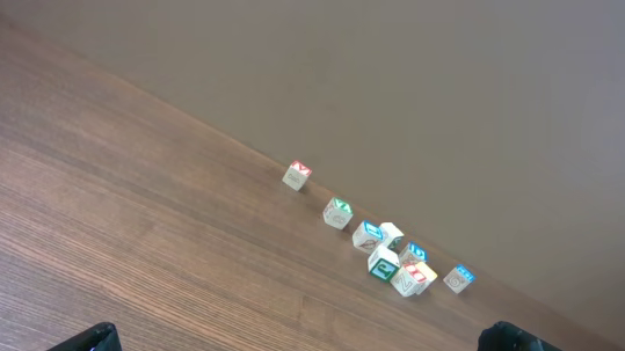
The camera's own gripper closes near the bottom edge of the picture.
how much further forward from the jaw tips to the white digit cube @ column 338, row 210
Options: 622 mm | 272 mm | 940 mm | 411 mm
411 mm
From the tips of the fingers, how far is it to the blue-faced cube @ column 384, row 265?
Options: 46 mm | 408 mm | 95 mm | 197 mm
408 mm
The white digit cube @ column 338, row 210, left or right of the fingertips, and how much?
Options: 42 mm to the right | 42 mm to the left
42 mm to the right
